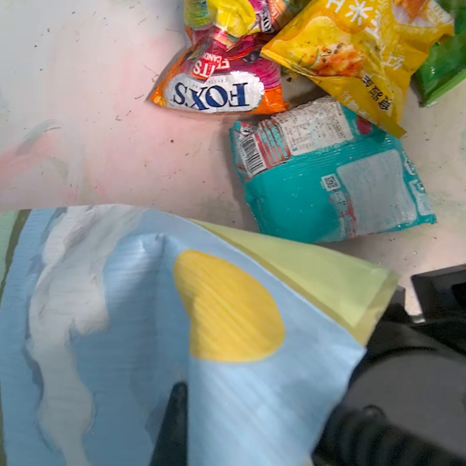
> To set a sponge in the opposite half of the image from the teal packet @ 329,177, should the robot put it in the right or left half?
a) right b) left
b) left
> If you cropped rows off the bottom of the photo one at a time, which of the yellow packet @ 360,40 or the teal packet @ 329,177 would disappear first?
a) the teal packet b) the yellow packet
a) the teal packet
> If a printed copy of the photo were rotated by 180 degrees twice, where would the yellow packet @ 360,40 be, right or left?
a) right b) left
a) right
